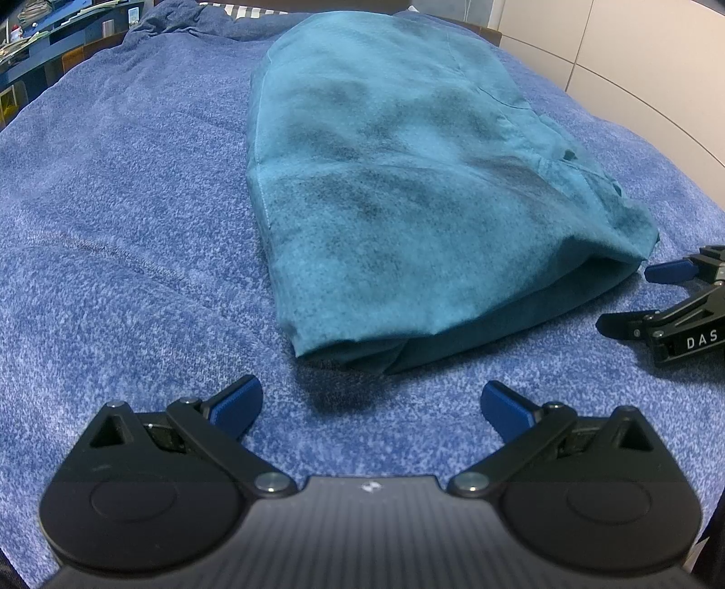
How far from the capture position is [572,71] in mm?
1215

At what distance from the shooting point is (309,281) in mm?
126

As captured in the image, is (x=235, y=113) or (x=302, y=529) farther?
(x=235, y=113)

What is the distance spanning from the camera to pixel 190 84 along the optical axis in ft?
1.771

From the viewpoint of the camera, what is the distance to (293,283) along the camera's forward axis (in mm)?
127

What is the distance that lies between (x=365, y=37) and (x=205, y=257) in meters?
0.232

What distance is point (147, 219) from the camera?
215 mm

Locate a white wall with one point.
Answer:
[635,54]

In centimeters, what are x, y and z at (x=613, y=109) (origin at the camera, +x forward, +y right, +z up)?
(105.0, 111.4, 87.0)

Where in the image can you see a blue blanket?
(113, 226)

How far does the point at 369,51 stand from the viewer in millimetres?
227

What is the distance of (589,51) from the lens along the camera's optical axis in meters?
1.046

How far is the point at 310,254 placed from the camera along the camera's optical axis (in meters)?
0.132

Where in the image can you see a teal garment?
(399,181)

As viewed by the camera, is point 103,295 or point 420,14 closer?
point 103,295

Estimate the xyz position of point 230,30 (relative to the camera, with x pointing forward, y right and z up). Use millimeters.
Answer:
(1104, -627, 1254)

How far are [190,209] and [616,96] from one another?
1.701 m

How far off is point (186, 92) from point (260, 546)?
2.345 ft

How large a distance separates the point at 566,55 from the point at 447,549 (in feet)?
6.768

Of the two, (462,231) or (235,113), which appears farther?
(235,113)
